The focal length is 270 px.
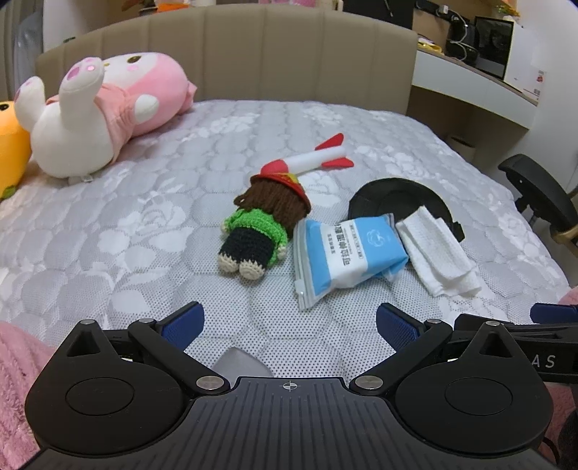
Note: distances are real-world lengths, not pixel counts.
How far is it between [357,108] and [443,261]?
2.195 feet

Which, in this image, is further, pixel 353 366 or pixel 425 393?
pixel 353 366

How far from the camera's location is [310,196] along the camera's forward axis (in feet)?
1.177

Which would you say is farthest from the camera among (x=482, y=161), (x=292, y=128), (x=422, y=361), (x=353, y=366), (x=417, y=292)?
(x=482, y=161)

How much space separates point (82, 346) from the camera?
0.071 m

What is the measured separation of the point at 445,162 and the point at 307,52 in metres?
0.516

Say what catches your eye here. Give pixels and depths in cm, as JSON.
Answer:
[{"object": "folded white wipe", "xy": [435, 250], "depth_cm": 26.2}, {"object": "big pink plush", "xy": [101, 109], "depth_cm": 31.9}, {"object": "shallow black container", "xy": [394, 193], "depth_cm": 29.8}, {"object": "crocheted doll", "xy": [264, 224], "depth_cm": 25.2}]

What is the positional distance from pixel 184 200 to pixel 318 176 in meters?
0.196

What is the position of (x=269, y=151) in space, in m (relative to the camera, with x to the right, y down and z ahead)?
(-0.034, -0.157, 0.462)

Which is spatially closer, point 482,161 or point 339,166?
point 339,166

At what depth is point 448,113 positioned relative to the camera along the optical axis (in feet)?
4.441

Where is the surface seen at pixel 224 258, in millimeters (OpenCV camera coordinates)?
(-59, 17, 244)

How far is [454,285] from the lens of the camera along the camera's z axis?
0.244 m

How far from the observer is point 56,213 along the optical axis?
0.295 metres

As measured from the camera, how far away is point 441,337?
3.13 inches

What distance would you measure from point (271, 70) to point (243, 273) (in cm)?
71.7

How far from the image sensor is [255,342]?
0.670 ft

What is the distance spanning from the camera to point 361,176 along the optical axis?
416mm
